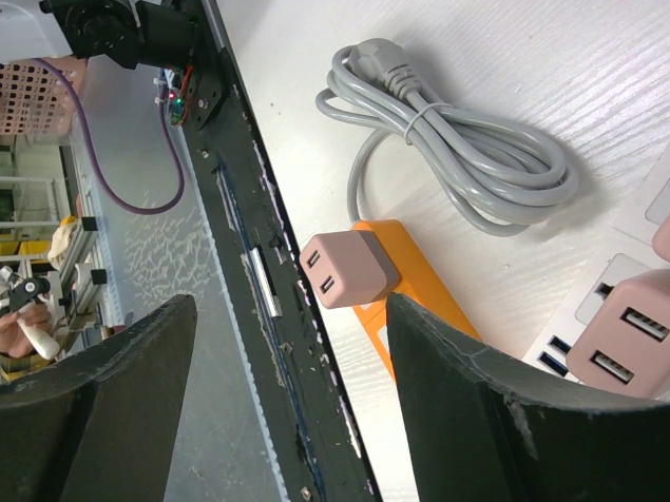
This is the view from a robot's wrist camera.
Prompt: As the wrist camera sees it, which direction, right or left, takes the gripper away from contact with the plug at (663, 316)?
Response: left

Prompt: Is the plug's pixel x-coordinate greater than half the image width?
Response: yes

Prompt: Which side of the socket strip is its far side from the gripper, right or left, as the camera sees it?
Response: right

